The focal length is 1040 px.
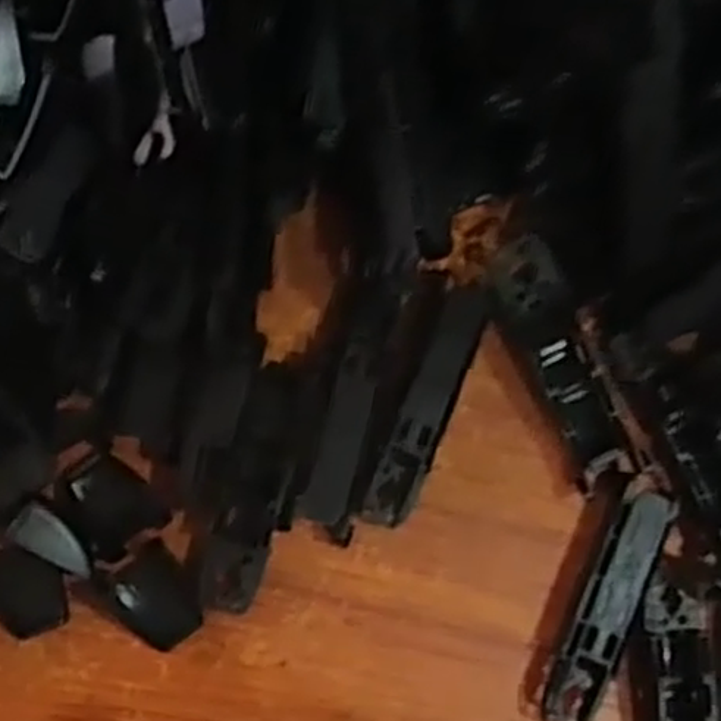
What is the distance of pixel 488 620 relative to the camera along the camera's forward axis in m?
0.258

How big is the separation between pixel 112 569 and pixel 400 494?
71mm

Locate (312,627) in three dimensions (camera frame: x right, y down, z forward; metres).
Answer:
(-0.012, 0.065, 0.250)

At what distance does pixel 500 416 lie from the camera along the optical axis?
0.879ft

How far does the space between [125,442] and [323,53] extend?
0.332 ft

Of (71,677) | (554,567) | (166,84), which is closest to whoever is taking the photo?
(166,84)

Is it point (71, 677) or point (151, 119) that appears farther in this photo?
point (71, 677)

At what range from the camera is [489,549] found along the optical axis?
261 mm

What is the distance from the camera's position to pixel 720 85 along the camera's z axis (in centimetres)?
24.4

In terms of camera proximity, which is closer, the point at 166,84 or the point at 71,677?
the point at 166,84

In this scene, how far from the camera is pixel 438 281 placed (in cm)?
26.3

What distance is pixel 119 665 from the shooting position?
24.1 centimetres

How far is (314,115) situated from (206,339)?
2.17 inches

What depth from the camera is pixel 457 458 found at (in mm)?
264

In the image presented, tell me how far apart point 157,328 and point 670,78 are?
0.126 meters

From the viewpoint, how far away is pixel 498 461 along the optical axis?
266 mm

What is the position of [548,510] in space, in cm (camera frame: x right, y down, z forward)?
(4.8, 3.9, 26.5)

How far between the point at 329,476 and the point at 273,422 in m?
0.023

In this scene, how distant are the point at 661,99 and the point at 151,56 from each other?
0.112m

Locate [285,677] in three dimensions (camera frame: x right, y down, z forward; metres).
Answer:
(-0.018, 0.077, 0.247)

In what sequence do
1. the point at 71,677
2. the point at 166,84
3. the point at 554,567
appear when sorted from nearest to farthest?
the point at 166,84
the point at 71,677
the point at 554,567

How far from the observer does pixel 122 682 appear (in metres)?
0.241

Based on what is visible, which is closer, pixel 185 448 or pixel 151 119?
pixel 151 119
